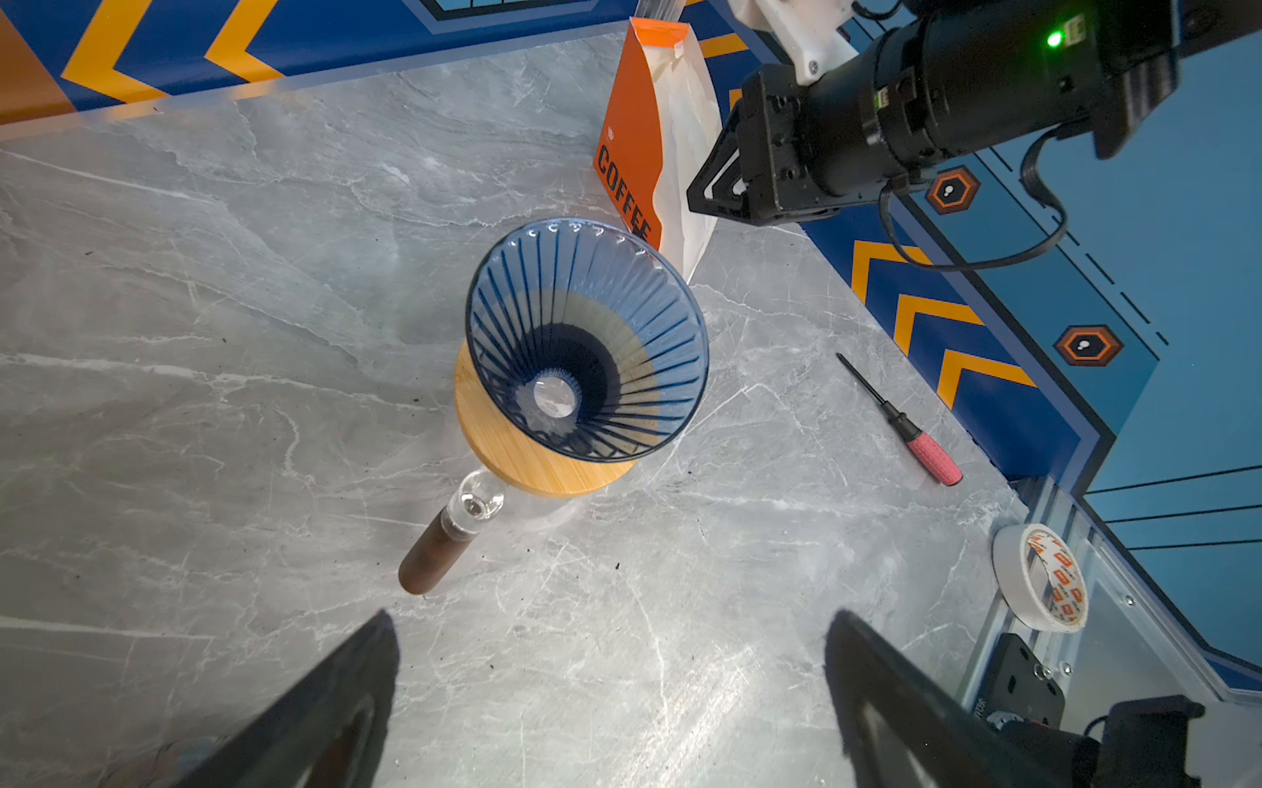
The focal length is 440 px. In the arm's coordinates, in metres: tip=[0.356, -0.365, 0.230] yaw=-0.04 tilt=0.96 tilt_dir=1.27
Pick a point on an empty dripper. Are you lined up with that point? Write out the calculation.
Empty dripper: pixel (588, 341)
Where the gripper would land if it went straight down: (495, 622)
Gap right in the picture ≈ 0.017 m
Gap up in the picture ≈ 0.118 m
Picture right, in the arm's axes = (cos(yaw), sin(yaw)) = (cos(-0.04), sin(-0.04)) = (0.999, -0.040)
Picture up, in the arm's axes = (-sin(yaw), cos(yaw)) = (0.040, 0.999)
Move = gap right × picture right + gap up × picture up = 0.017 × (0.999, -0.040) + 0.118 × (0.040, 0.999) = (0.022, 0.117) m
New position = tip + move = (0.356, -0.365) + (0.022, 0.117) = (0.378, -0.248) m
Length of the move = √(0.022² + 0.117²) = 0.119 m
Lined up (within 0.02 m)? 0.119 ≥ 0.02, so no
